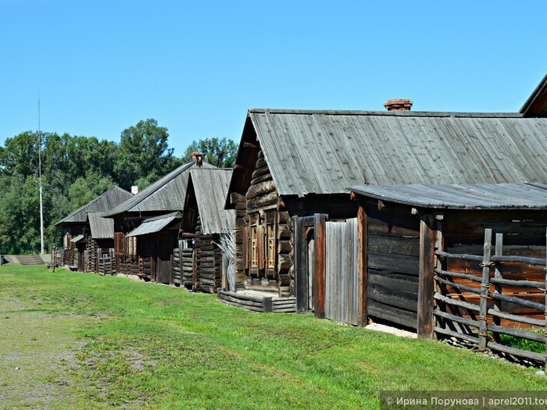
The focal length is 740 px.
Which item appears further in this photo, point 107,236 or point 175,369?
point 107,236

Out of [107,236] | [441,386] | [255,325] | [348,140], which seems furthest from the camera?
[107,236]

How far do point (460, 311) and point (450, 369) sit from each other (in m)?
2.99

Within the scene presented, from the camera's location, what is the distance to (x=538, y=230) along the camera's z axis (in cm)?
1258

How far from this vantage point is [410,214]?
12.6 meters

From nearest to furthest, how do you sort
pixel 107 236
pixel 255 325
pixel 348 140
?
pixel 255 325 → pixel 348 140 → pixel 107 236

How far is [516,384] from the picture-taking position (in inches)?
326

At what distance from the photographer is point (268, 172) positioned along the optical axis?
70.2 ft

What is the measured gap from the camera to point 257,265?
22132mm

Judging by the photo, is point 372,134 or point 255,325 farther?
point 372,134

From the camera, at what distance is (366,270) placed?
14.3 m

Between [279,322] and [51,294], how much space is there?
14444 mm

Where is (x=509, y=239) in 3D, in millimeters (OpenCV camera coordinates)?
(3983, 579, 12417)

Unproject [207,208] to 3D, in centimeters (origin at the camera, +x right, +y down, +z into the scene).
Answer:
(-238, 14, 2668)

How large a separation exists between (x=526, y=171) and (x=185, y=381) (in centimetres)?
1433

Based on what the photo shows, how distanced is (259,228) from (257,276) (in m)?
1.67

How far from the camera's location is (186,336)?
12846 millimetres

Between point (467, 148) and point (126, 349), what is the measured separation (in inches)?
509

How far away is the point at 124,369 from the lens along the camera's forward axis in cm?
976

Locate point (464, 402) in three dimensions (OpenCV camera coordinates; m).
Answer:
(1.96, 2.03, 7.58)

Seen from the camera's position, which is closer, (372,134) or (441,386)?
(441,386)

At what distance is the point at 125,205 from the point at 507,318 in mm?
37569

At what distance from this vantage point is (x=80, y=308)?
20184mm
